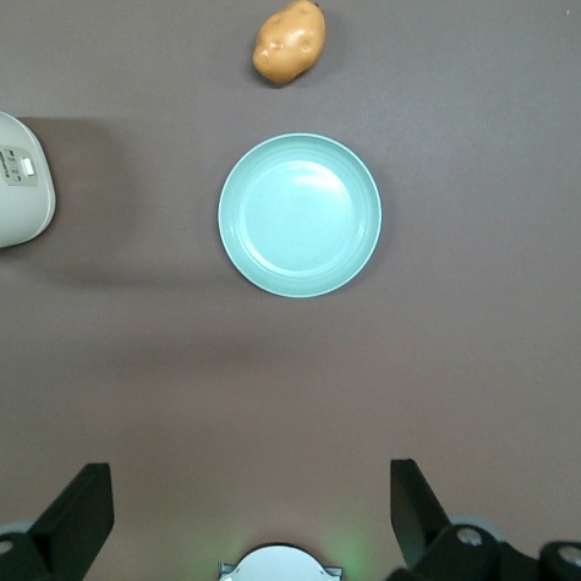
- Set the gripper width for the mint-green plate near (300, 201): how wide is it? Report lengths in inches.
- 8 in
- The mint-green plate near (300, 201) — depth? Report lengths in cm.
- 59 cm
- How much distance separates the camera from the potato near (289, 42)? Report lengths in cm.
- 51 cm
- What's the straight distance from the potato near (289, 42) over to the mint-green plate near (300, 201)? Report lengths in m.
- 0.18 m
